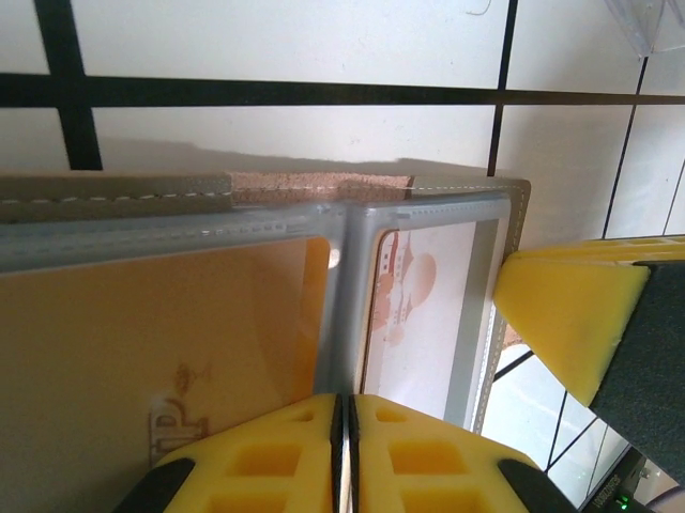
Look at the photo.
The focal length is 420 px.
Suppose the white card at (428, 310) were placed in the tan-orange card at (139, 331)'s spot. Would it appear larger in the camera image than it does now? yes
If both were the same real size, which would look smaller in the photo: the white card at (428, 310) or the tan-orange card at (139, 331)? the white card
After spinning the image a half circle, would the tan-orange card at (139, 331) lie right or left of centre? right
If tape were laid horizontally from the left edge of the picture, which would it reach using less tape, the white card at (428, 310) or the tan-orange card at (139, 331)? the tan-orange card
